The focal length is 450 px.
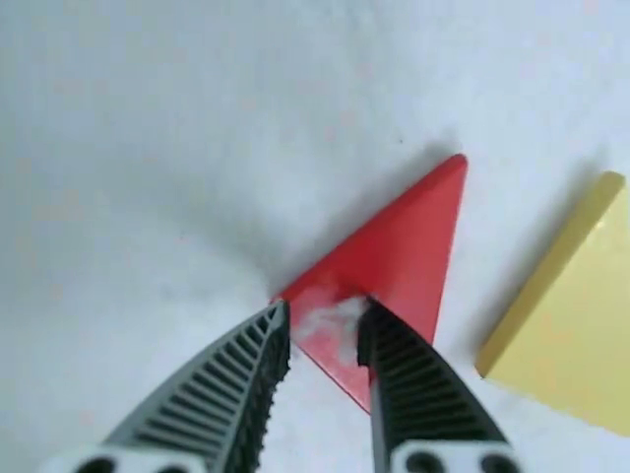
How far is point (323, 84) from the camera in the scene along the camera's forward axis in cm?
10.1

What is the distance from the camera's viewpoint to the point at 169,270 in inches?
4.69

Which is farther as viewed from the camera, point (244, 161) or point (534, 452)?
point (534, 452)

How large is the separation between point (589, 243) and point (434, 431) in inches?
2.47

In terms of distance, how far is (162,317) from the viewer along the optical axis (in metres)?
0.12

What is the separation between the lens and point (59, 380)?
0.440 ft

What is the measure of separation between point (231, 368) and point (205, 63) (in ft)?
0.22

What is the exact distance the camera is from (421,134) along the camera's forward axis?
0.11 meters

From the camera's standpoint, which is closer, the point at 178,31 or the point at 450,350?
the point at 178,31

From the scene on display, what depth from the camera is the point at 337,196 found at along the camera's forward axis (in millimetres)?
111

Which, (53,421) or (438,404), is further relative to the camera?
(53,421)

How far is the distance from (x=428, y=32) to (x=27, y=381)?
146 millimetres

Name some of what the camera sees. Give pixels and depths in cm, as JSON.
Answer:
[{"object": "yellow triangle", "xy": [571, 326], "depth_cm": 12.1}, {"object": "red triangle", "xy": [394, 256], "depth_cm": 11.7}]

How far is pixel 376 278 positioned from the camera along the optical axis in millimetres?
120

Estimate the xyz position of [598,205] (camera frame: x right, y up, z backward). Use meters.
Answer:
(0.072, 0.006, -0.110)

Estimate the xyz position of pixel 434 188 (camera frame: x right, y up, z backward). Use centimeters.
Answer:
(3.1, 1.0, -10.8)

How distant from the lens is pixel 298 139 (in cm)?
10.5
